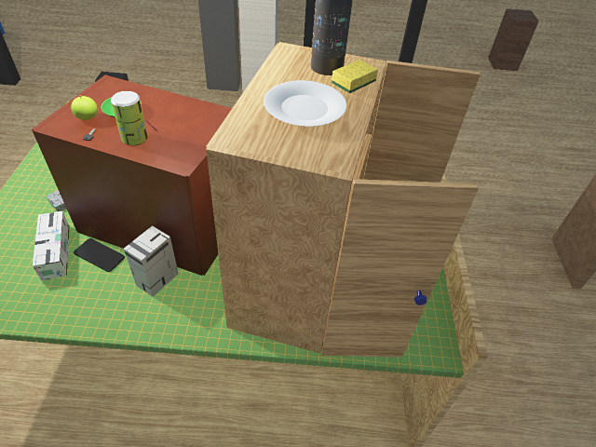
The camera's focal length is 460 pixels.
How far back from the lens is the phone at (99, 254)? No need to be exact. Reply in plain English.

Estimated at 1.4 m.

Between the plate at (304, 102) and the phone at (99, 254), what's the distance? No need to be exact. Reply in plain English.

They're about 0.9 m apart.

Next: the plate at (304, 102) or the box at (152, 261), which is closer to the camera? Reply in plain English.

I'd say the plate.

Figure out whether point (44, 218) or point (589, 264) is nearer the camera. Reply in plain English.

Point (44, 218), by the look of it.

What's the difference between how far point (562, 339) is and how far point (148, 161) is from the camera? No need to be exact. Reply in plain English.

Something like 0.9 m.

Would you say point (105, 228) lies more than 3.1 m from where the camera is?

no

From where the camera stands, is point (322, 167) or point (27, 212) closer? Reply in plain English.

Point (322, 167) is nearer the lens.

